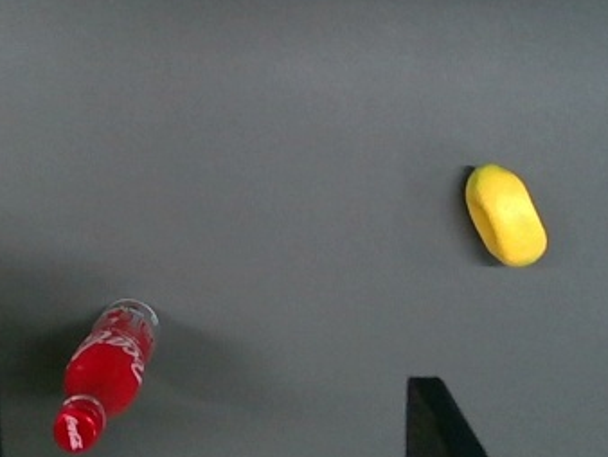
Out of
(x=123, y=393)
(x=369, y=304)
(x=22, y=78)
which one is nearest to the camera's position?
(x=123, y=393)

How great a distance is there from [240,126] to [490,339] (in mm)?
286

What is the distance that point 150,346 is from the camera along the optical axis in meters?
0.55

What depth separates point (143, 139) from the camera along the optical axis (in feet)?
1.88

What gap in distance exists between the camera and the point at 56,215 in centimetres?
57.9

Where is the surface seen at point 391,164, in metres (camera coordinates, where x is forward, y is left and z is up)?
(0.597, -0.073, 0.055)

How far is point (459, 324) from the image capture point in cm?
62.9

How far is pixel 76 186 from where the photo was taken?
1.888ft

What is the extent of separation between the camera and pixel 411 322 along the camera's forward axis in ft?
2.05

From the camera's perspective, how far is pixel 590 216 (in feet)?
2.04

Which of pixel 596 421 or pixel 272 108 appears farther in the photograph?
pixel 596 421

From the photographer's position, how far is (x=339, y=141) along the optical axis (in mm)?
589

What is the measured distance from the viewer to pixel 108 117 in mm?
567

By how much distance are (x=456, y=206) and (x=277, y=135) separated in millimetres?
164

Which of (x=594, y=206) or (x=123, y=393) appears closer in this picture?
(x=123, y=393)

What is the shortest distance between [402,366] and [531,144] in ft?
0.72

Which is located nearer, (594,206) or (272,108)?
(272,108)

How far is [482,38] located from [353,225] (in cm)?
19.2

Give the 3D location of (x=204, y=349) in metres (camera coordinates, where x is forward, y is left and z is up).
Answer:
(0.612, 0.088, -0.105)

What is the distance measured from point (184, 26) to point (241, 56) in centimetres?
5.4

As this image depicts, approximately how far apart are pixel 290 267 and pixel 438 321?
0.14 metres

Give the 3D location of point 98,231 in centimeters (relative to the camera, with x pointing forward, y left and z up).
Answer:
(58.4, 17.7, -0.2)

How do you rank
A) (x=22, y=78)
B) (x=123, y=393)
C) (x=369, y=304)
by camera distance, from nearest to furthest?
(x=123, y=393) < (x=22, y=78) < (x=369, y=304)
